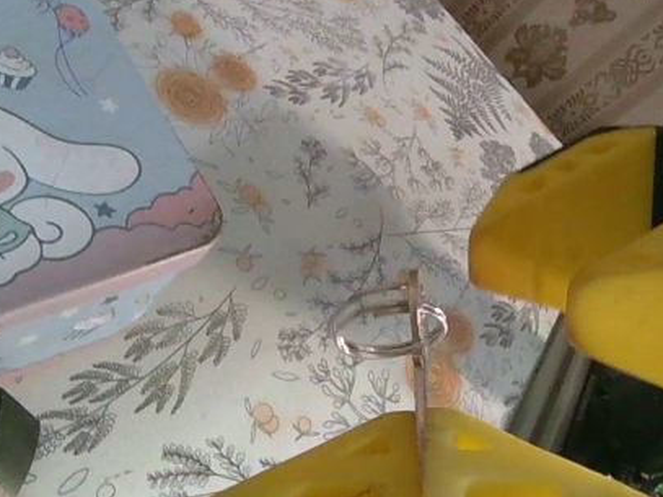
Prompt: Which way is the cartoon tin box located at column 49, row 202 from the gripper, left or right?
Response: left

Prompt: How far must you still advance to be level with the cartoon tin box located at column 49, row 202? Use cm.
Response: 9.6

